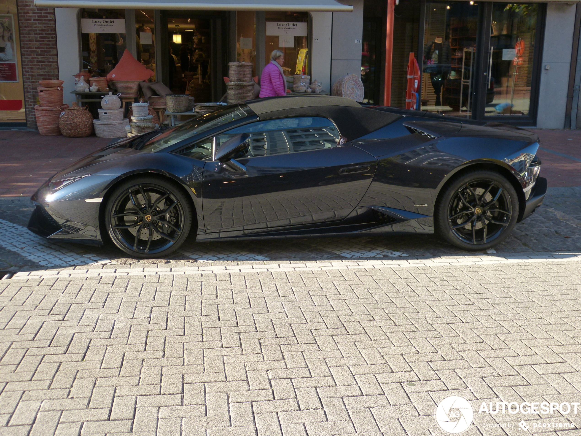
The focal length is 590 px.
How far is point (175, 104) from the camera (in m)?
9.492
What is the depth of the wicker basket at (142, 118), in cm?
904.7
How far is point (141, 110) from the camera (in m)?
8.992
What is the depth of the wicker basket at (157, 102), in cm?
1126.6
